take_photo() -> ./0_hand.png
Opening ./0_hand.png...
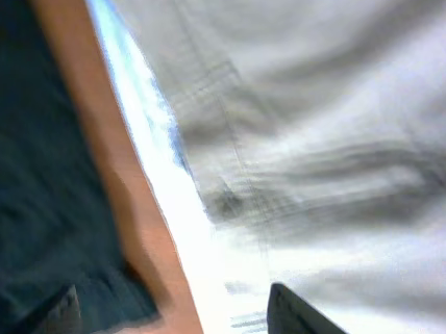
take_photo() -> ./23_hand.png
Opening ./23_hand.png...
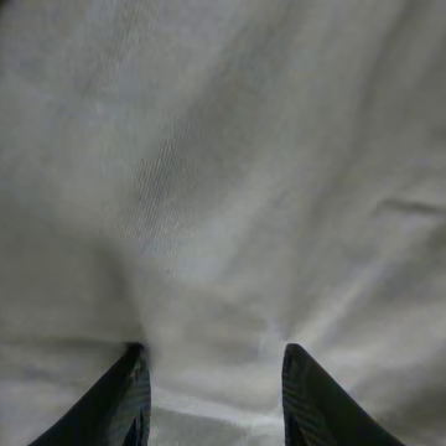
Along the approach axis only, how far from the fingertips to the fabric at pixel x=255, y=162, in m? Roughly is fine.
0.03 m.

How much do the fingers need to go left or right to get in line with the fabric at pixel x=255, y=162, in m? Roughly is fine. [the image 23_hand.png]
Right 0.01 m.

